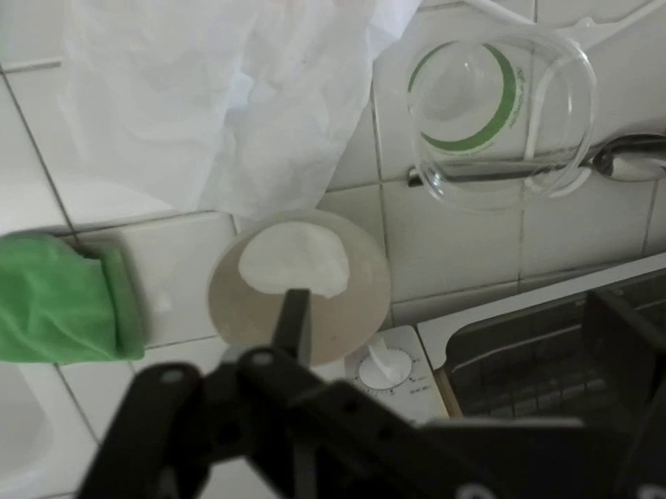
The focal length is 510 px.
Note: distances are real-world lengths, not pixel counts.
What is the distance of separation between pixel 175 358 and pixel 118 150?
7.39 inches

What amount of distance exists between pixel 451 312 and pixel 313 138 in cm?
20.1

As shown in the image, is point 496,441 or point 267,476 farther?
point 267,476

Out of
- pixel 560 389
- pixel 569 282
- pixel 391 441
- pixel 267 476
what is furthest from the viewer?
pixel 560 389

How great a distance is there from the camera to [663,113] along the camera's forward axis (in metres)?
0.372

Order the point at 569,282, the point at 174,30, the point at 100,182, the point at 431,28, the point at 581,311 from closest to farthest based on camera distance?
the point at 174,30 → the point at 431,28 → the point at 100,182 → the point at 581,311 → the point at 569,282

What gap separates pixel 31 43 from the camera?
0.309 meters

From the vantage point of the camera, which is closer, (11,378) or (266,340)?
(266,340)

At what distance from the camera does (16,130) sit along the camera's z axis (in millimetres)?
333

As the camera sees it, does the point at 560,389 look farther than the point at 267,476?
Yes

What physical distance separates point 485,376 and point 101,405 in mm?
329

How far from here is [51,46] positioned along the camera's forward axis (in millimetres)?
311

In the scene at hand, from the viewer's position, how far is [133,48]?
30.9cm

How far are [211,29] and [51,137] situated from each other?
12.7 cm

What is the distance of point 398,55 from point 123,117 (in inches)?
7.11

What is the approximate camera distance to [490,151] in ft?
1.223

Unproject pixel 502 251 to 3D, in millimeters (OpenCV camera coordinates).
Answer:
(142, 2, 419)

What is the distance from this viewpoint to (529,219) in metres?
0.406

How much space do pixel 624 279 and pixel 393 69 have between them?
248 mm

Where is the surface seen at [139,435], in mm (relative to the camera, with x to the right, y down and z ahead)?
(-34, 33, 92)

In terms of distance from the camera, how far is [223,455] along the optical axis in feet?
0.381

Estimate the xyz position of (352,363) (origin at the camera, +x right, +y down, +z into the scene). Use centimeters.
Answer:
(1.5, 8.8, 39.2)

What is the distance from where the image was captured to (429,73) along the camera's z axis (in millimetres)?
340
